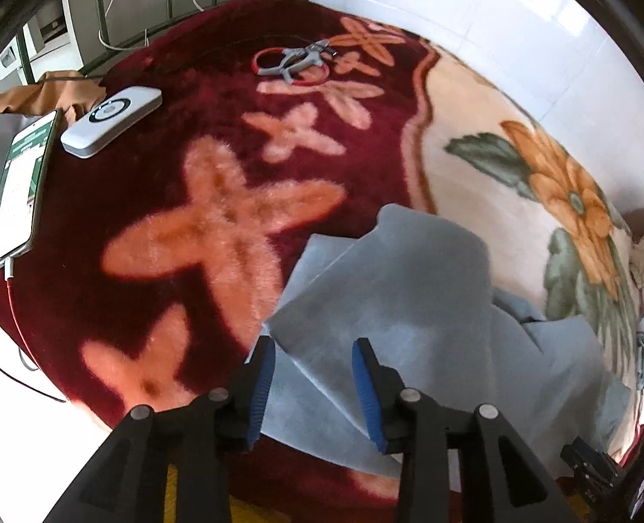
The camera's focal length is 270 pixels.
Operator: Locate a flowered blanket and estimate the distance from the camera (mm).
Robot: (219, 222), 169 millimetres
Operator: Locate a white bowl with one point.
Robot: white bowl not found
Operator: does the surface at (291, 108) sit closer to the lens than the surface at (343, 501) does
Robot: no
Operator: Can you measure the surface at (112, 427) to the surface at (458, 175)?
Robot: 386 millimetres
